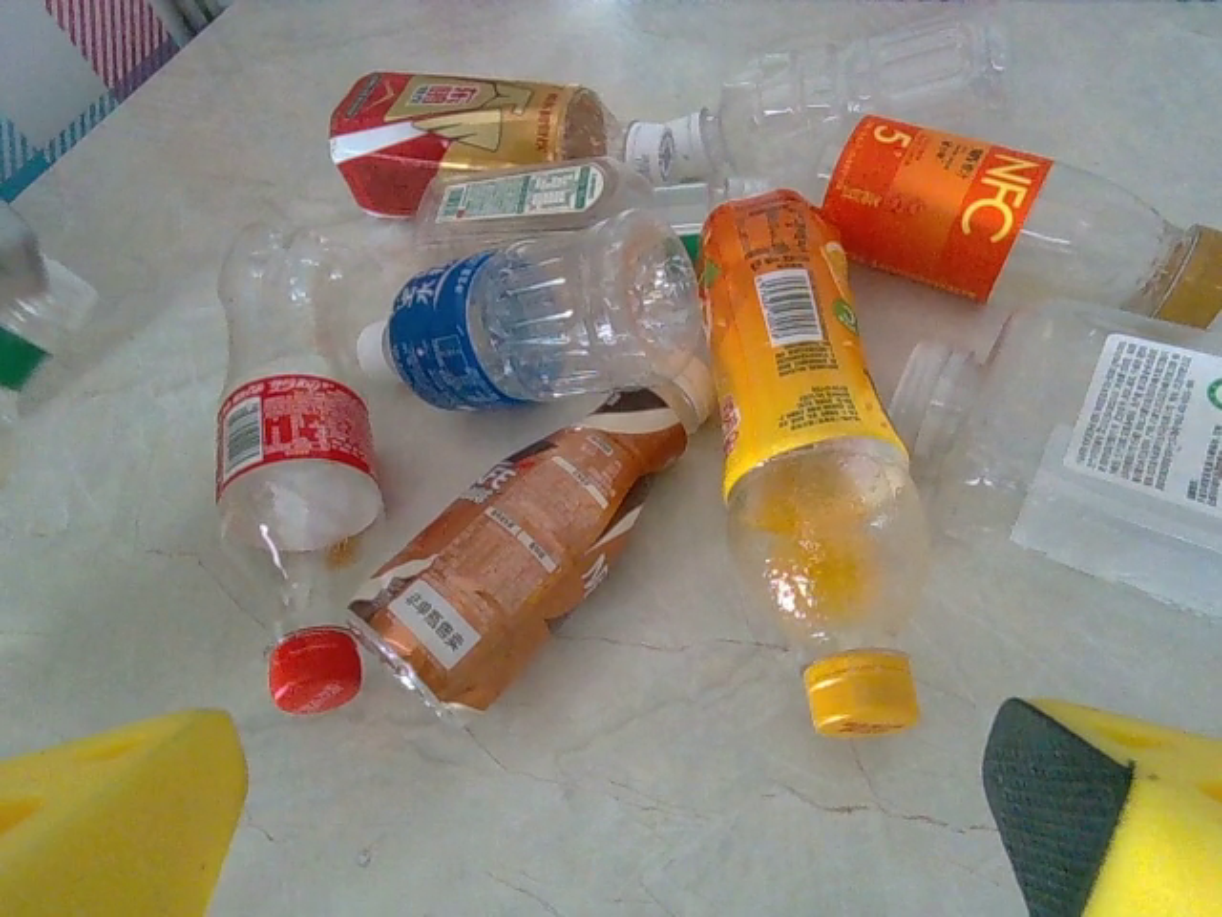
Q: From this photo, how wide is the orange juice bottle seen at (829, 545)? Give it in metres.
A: Looks like 0.059 metres.
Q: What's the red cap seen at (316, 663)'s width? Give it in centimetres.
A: Just about 2.9 centimetres.
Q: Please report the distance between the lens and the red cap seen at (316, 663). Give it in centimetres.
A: Approximately 25.1 centimetres.
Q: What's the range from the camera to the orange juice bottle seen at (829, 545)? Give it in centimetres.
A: It's 22.7 centimetres away.
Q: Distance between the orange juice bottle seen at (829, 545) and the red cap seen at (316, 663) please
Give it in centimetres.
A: That's roughly 17.2 centimetres.
